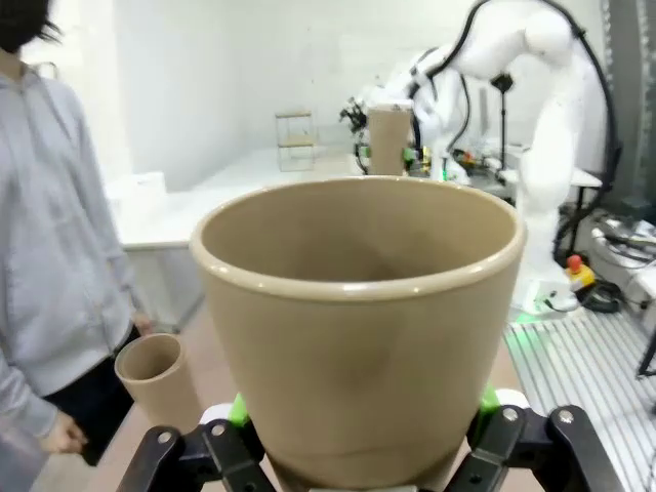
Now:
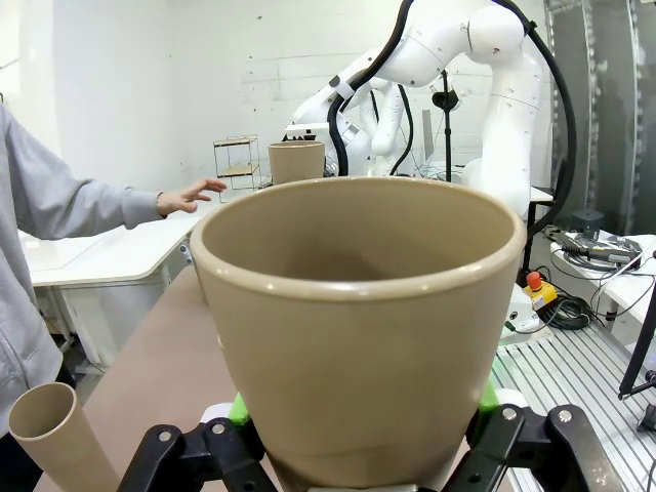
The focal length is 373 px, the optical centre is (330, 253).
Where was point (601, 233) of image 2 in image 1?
[641, 223]
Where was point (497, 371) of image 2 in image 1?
[534, 345]
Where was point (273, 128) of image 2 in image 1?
[331, 100]
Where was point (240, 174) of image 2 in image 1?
[300, 145]
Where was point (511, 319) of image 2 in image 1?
[551, 297]
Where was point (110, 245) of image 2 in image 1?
[178, 211]
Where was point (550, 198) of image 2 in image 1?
[599, 184]
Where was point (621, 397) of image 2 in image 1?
[638, 377]
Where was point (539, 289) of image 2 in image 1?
[578, 272]
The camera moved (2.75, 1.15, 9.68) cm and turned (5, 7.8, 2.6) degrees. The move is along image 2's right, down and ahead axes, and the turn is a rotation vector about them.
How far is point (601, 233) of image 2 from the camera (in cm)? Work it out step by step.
Match in image 1: (641, 223)
Lens distortion: too large to triangulate
Estimated depth ≈ 107.7 cm
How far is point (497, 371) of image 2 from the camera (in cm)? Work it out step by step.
Match in image 1: (534, 345)
Lens distortion: too large to triangulate
Estimated depth ≈ 70.8 cm
